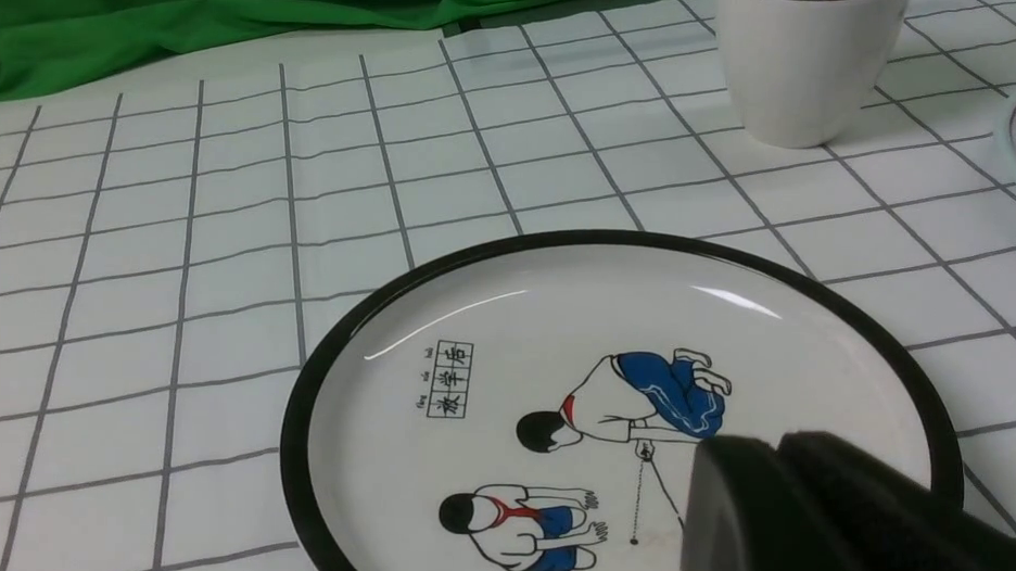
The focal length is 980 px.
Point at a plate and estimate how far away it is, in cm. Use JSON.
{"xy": [516, 390], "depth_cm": 32.0}
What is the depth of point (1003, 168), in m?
0.403
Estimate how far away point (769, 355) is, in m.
0.316
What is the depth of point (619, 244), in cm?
35.3
